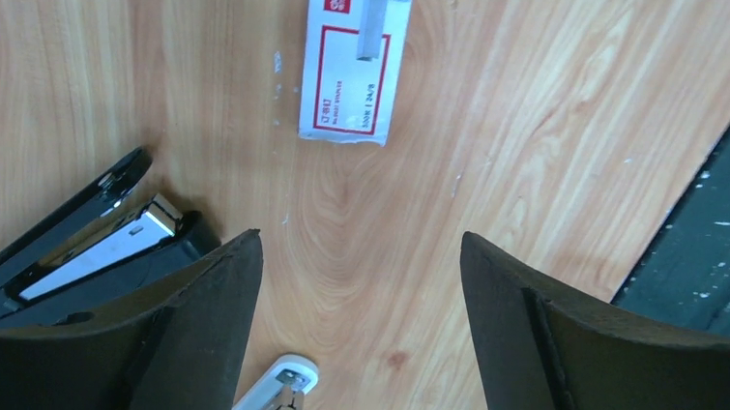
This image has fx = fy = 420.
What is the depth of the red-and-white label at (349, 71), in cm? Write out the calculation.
True span ≈ 4.2 cm
Edges: (341, 131), (356, 30)
Span in pixels = √((356 − 341)² + (131 − 30)²) = 102 px
Depth = focal length × true span / span in pixels = 420 × 4.2 / 102 = 17.3 cm
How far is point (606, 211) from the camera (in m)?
0.219
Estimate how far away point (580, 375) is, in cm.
6.8
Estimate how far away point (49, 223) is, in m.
0.194
